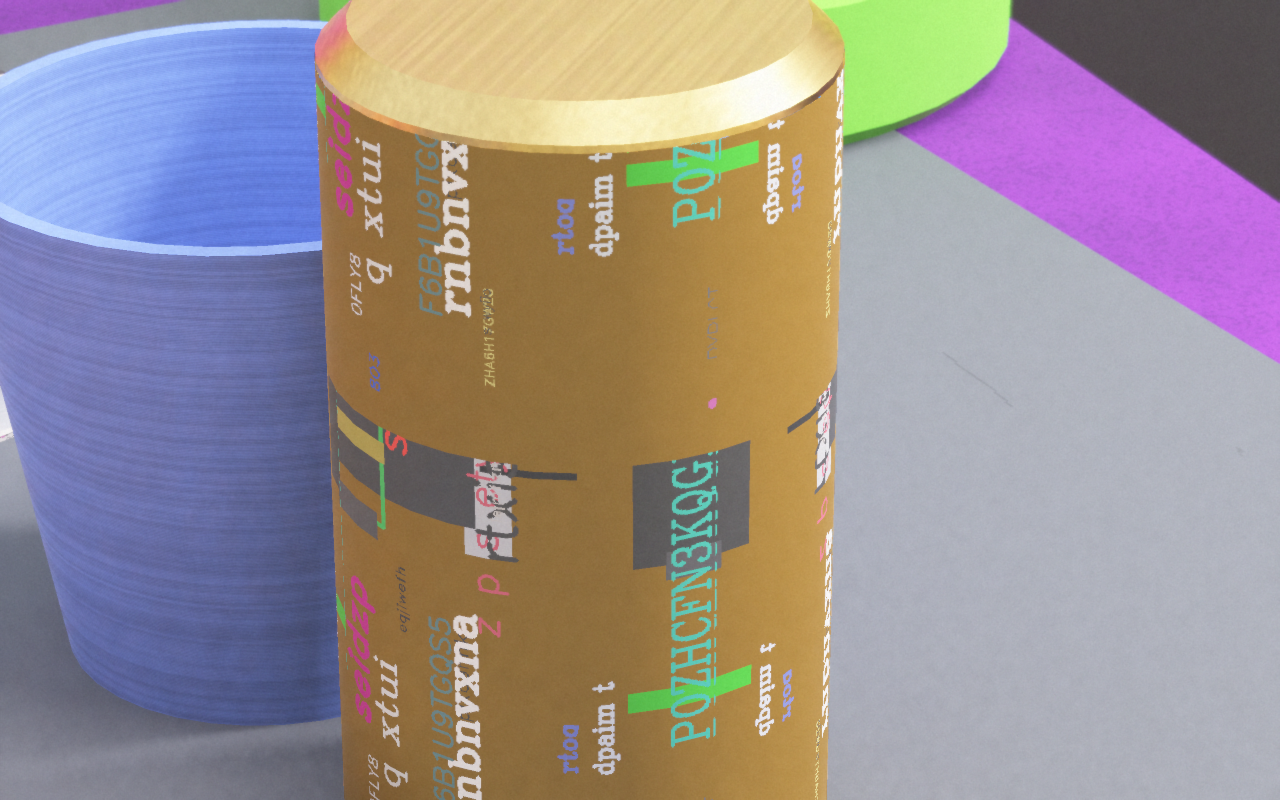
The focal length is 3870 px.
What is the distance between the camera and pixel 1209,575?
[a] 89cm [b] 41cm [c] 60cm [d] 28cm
[c] 60cm

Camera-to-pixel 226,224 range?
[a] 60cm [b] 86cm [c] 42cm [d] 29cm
[a] 60cm

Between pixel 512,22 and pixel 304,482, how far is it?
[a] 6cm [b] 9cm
[b] 9cm

